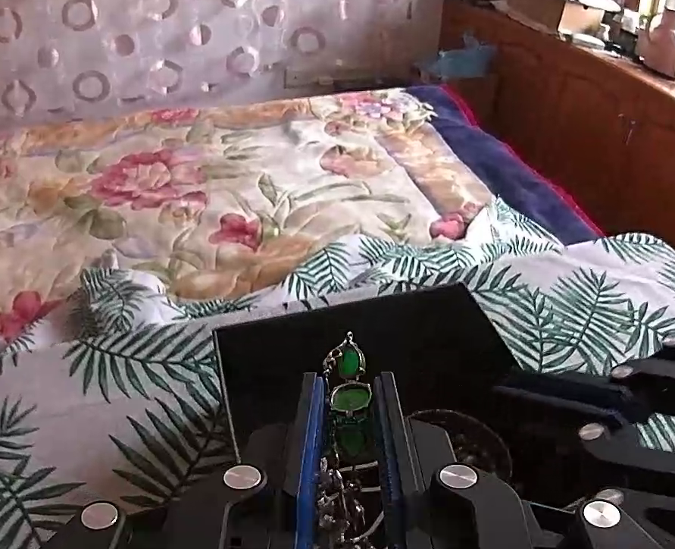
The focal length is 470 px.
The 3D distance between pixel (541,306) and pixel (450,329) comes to 110 mm.
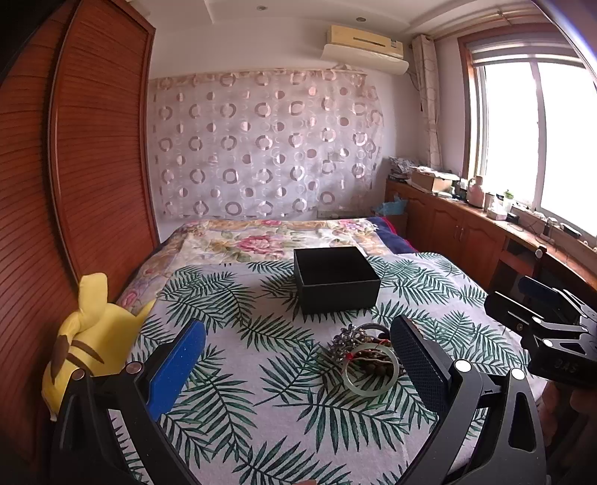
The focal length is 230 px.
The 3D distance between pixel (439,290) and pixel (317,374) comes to 314 mm.
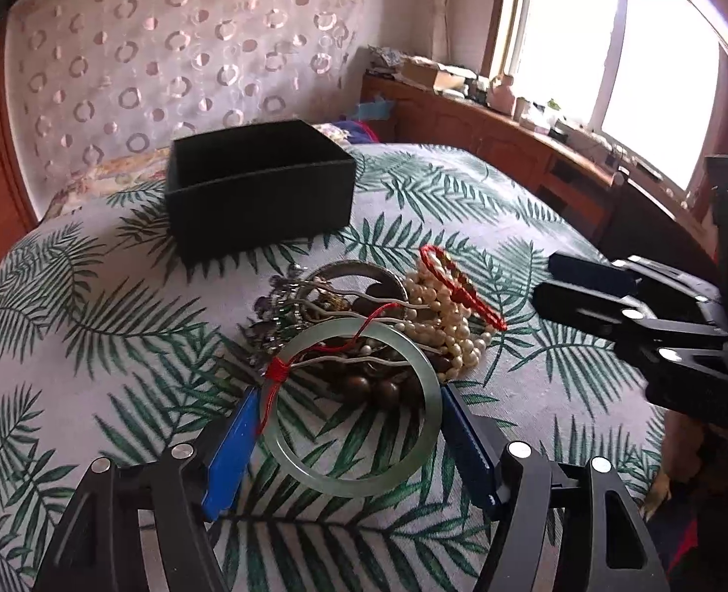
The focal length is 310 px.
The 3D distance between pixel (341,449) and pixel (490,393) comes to 84 mm.
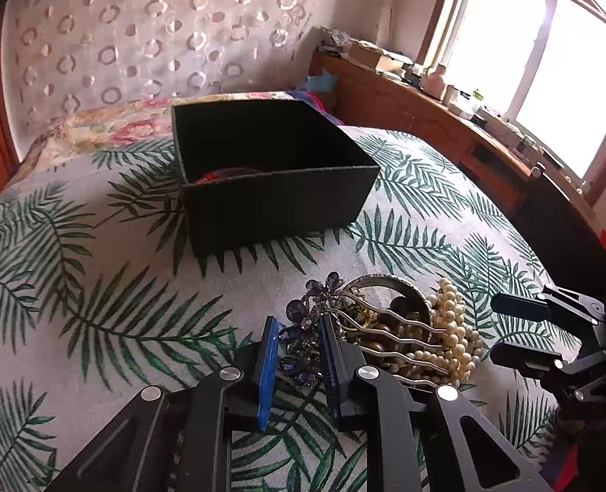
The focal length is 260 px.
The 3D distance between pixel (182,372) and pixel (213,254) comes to 77 mm.
